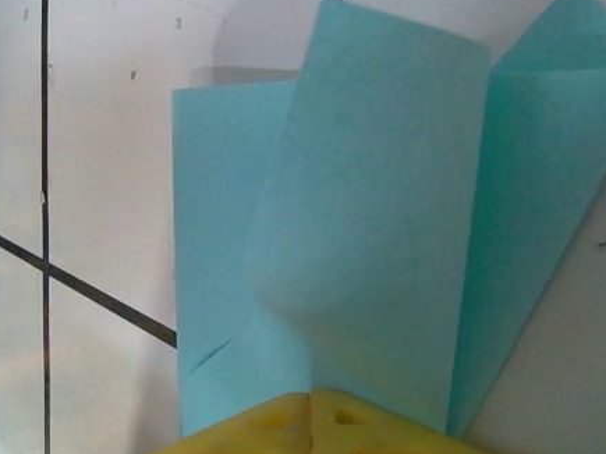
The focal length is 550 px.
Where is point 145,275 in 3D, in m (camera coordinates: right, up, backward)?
(-0.037, -0.011, -0.128)

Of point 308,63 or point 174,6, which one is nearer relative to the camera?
point 308,63

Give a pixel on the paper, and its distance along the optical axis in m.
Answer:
[368, 241], 0.077 m

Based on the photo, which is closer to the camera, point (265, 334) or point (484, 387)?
point (484, 387)

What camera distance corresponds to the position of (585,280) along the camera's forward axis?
0.066 metres

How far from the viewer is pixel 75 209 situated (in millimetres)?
147

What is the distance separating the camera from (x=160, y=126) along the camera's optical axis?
4.65 inches

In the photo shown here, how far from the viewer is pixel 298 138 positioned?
8.1cm

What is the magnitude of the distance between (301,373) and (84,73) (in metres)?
0.094

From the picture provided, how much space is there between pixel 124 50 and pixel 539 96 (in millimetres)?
94

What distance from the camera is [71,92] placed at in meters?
0.142

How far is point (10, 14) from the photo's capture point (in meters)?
0.161

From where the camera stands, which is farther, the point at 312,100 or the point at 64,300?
the point at 64,300

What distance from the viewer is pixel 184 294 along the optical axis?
11.5 centimetres

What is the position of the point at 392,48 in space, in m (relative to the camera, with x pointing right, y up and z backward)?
(0.011, 0.023, -0.071)

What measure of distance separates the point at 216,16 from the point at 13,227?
11.3 cm

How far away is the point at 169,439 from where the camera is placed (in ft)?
0.422

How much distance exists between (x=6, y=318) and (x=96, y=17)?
113 mm
